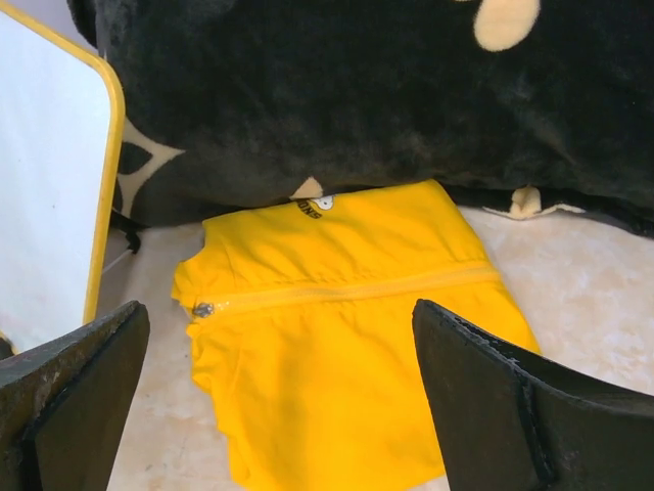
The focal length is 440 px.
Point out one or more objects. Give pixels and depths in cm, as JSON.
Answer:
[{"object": "board", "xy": [7, 153], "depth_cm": 29.0}, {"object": "yellow cloth", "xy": [278, 318], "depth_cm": 34.1}]

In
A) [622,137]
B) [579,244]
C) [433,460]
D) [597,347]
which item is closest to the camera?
[433,460]

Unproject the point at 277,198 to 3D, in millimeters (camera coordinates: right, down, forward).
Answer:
(-47, -44, 414)

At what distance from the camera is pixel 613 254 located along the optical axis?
0.449 metres

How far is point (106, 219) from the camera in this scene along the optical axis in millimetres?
256

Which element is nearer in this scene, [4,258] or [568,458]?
[568,458]

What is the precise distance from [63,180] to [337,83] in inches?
8.07

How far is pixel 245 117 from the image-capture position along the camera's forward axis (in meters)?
0.349

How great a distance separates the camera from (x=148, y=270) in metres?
0.440

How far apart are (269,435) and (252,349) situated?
6.0 centimetres

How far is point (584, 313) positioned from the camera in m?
0.417

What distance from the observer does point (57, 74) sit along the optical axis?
0.780 feet

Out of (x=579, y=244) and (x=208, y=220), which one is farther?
(x=579, y=244)

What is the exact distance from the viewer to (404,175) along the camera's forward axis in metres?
0.415

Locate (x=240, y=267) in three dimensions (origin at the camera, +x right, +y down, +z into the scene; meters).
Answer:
(-0.071, 0.018, 0.356)

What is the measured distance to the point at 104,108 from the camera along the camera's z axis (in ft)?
0.740

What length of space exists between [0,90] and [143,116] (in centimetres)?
10.2

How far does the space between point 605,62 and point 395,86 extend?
15.1 cm
